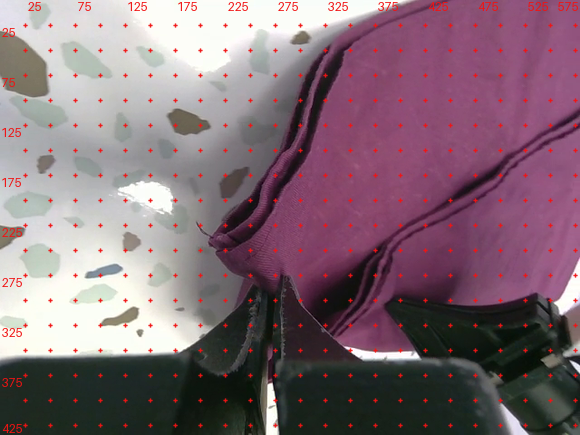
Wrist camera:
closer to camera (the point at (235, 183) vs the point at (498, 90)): the point at (235, 183)
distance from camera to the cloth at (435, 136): 25 cm
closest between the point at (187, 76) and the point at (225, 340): the point at (225, 340)
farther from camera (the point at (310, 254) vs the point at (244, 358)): the point at (310, 254)
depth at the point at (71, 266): 16 cm
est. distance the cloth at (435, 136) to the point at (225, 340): 22 cm
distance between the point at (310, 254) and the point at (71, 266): 14 cm
